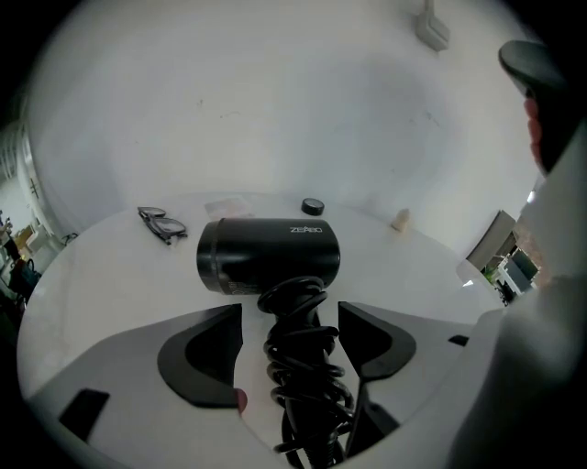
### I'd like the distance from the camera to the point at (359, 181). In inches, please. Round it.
16 inches

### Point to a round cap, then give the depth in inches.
(312, 206), 15 inches

